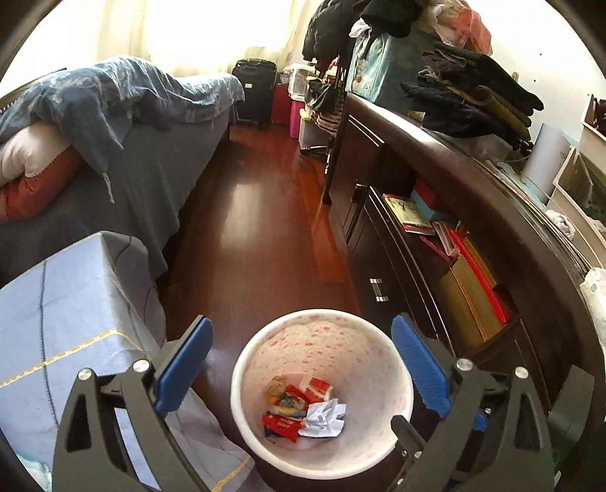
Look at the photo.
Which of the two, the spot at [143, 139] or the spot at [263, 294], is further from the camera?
The spot at [263, 294]
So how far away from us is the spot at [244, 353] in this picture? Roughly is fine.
24 cm
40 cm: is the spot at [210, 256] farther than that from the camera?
Yes
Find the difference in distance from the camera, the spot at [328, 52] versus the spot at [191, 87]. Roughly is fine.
31 cm
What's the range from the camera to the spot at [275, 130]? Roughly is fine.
217 cm
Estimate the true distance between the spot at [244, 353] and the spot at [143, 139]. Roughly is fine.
55 cm
